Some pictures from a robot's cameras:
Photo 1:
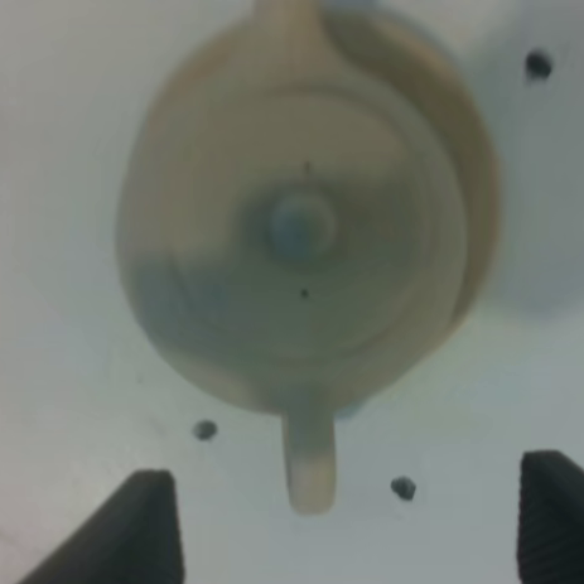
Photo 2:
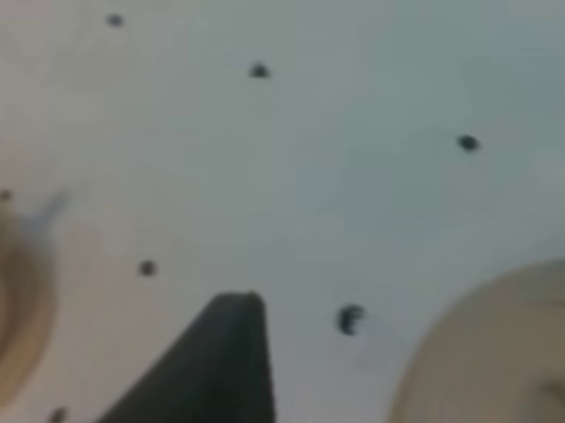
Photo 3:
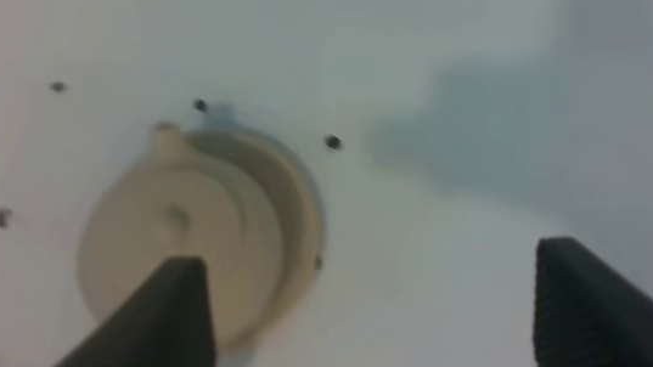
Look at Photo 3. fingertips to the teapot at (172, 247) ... 197 millimetres.
